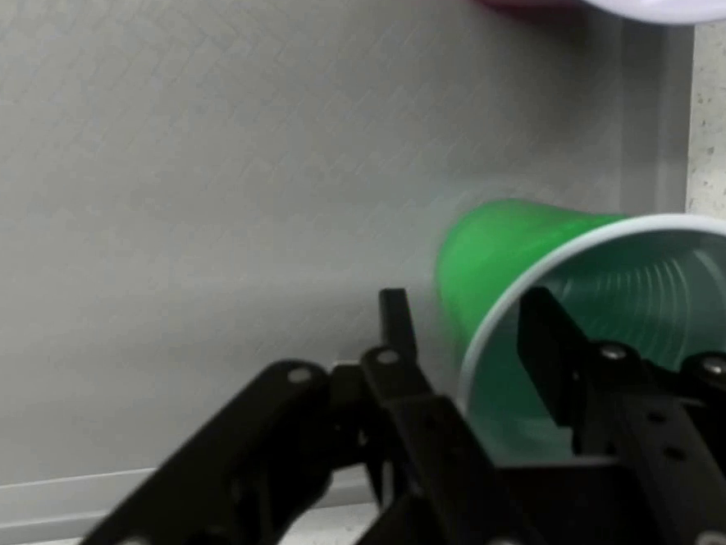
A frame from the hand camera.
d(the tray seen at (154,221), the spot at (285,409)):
16 centimeters.
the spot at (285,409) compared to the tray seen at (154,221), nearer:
The spot at (285,409).
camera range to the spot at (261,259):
25 centimeters.
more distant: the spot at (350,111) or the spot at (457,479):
The spot at (350,111).
